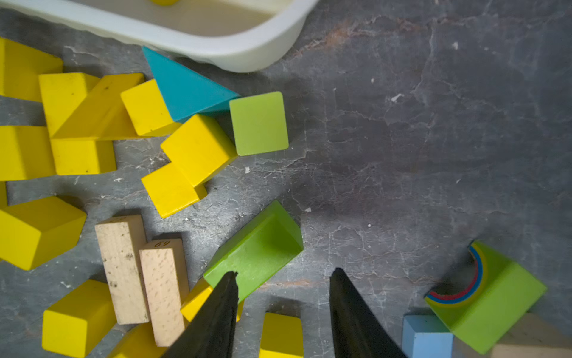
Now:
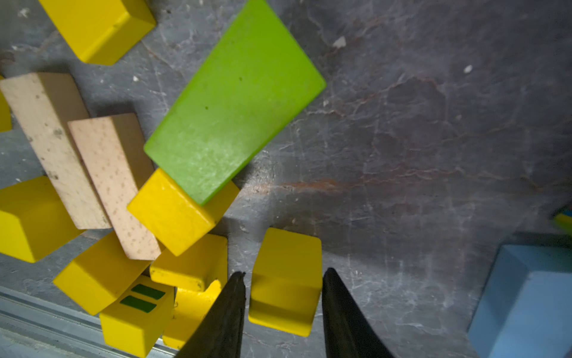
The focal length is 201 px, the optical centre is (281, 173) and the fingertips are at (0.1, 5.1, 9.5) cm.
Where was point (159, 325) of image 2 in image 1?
out of view
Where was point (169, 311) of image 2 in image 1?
out of view
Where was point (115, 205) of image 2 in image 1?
[158, 304]
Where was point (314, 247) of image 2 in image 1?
[297, 325]
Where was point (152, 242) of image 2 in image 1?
[181, 331]
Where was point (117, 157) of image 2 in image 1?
[170, 272]
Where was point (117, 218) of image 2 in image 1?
[157, 314]
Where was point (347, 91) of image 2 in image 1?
[313, 232]
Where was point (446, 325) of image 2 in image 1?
out of view
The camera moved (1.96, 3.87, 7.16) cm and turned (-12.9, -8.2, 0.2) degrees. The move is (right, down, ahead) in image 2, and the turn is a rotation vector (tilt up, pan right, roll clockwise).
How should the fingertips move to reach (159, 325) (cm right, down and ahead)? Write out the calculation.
In image 1: out of view, so can't triangulate
Depth ≈ 12.6 cm
Right of the camera ≈ -7.7 cm
Down from the camera ≈ 8.9 cm
From the fingertips = (right, down, depth) − fingertips = (-7.7, 8.9, 12.6) − (0.1, 5.1, 9.5) = (-7.8, 3.8, 3.1) cm
Would the fingertips close on that exact spot? no
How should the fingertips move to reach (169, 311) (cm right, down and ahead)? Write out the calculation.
In image 1: out of view, so can't triangulate
Depth ≈ 13.2 cm
Right of the camera ≈ -7.4 cm
Down from the camera ≈ 8.5 cm
From the fingertips = (right, down, depth) − fingertips = (-7.4, 8.5, 13.2) − (0.1, 5.1, 9.5) = (-7.5, 3.4, 3.7) cm
Would the fingertips close on that exact spot? no
